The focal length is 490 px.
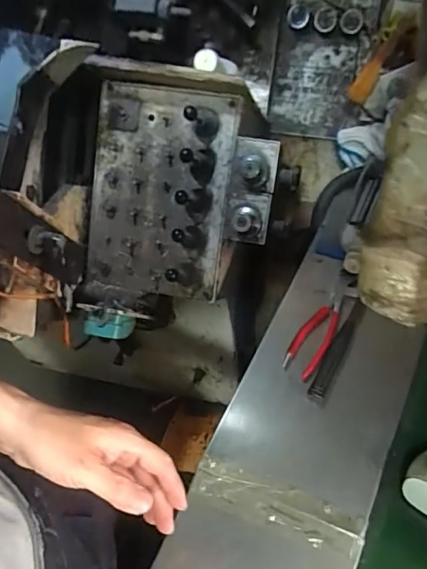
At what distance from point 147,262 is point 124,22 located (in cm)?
38.4

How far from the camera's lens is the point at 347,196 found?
878mm

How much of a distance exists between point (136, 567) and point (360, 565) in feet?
0.945

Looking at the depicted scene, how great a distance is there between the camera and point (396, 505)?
1.951 feet

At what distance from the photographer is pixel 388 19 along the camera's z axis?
1200mm

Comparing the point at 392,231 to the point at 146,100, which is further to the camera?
the point at 146,100

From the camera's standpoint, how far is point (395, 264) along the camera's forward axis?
0.285 metres

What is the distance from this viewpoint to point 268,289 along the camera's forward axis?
106.2 centimetres

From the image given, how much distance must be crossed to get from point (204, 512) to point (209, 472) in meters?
0.049

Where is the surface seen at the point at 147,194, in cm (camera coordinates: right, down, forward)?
(-11.0, -15.1, 88.5)

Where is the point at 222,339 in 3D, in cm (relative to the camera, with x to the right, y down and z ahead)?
(2.3, 12.4, 108.4)

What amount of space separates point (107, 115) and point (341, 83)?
1.553ft

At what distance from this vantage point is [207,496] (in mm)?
603

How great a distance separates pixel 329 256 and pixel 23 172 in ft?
1.612

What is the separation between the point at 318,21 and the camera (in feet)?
3.255

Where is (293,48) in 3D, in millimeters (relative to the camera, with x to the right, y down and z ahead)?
(168, -477, 1052)

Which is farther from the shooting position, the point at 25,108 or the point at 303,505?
the point at 25,108

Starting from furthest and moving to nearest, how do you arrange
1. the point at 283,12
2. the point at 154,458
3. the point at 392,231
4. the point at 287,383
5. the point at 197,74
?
the point at 283,12, the point at 197,74, the point at 287,383, the point at 154,458, the point at 392,231

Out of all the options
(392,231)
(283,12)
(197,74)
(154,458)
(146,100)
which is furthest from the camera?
(283,12)

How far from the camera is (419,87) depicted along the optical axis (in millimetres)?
212

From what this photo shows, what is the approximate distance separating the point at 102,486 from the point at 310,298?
49.7 cm

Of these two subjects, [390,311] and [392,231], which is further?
[390,311]

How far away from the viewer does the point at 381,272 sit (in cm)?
29.6
